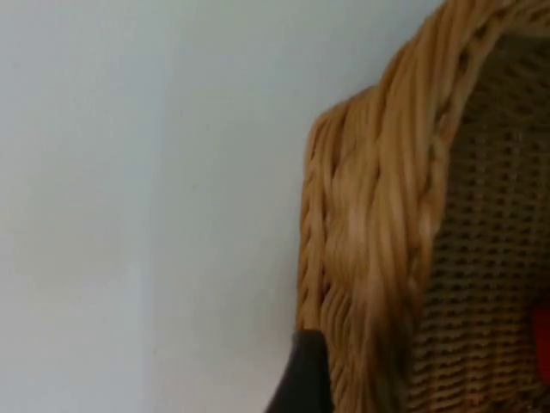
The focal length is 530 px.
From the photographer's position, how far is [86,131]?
0.14 meters

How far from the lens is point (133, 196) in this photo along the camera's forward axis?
0.15 metres

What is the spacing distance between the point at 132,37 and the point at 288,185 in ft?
0.23

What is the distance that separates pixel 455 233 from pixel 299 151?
0.07 m

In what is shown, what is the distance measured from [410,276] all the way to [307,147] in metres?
0.07

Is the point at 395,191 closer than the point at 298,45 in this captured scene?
Yes

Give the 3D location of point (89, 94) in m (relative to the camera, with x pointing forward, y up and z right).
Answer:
(0.144, 0.033, -0.051)

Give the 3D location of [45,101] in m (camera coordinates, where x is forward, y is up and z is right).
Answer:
(0.139, 0.030, -0.061)

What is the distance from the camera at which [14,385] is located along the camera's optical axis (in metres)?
0.15

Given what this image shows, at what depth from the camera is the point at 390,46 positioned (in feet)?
0.65

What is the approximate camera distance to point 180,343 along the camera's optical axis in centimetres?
17.1

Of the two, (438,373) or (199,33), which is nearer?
(199,33)

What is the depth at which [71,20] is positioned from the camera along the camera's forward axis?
0.455ft

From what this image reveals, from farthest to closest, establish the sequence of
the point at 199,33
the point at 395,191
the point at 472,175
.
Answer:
the point at 472,175
the point at 199,33
the point at 395,191

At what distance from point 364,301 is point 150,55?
9.0 centimetres

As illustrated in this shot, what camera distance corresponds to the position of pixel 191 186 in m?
0.16

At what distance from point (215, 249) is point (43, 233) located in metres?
0.05

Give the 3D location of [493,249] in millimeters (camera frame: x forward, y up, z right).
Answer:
(216, -14, 88)

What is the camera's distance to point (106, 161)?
0.489ft

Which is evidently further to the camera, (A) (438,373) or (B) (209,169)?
(A) (438,373)

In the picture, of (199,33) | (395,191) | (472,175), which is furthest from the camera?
(472,175)

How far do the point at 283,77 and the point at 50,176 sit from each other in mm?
79

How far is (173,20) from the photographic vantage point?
15.2 cm
